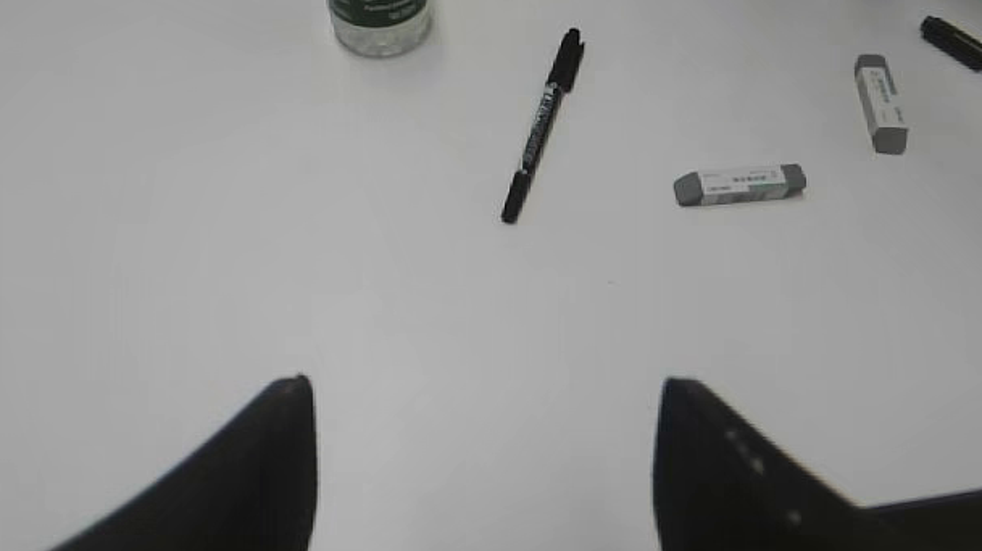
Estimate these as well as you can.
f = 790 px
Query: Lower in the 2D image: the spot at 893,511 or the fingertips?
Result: The spot at 893,511 is lower in the 2D image.
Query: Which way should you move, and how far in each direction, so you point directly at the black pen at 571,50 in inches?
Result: In the plane perpendicular to the gripper's axis, the tool must move to align with the black pen at 571,50 by 2.2 in right and 0.0 in up.
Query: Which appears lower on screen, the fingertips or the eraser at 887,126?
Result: In the photo, the fingertips appear lower than the eraser at 887,126.
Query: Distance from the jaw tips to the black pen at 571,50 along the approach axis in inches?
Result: The gripper's remaining advance to be level with the black pen at 571,50 is 14.4 in.
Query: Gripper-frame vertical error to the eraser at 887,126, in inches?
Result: The gripper's vertical error to the eraser at 887,126, expressed in its own frame, is 1.3 in down.
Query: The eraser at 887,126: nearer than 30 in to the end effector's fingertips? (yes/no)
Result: Yes
